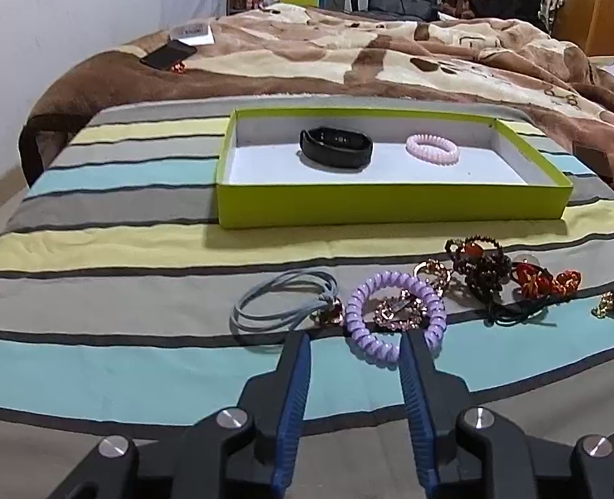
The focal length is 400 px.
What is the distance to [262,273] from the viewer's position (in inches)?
9.24

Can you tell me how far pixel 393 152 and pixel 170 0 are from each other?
2104 mm

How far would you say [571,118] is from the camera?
2.348 ft

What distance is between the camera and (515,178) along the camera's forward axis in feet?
1.122

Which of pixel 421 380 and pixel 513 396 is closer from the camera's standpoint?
pixel 421 380

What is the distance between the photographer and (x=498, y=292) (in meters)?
0.223

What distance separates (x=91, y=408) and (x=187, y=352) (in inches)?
2.26

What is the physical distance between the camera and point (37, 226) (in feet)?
0.865

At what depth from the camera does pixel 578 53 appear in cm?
107.0

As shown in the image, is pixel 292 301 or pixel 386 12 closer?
pixel 292 301

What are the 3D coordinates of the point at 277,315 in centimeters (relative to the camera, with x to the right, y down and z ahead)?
(-1.6, 3.5, 21.0)

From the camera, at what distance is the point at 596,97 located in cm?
90.0

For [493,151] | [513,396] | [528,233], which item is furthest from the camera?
[493,151]

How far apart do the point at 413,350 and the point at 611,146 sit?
81.5 cm

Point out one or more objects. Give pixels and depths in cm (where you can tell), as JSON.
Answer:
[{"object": "purple coil tie", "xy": [395, 316]}, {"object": "black wristband", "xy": [335, 147]}, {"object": "pink coil hair tie", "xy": [432, 147]}, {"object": "lime-green box", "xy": [390, 207], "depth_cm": 26.7}]

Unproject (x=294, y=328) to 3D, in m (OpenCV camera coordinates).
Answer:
(-0.007, 0.041, 0.203)

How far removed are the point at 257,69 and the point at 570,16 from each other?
6.747 ft

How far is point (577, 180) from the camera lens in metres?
0.345
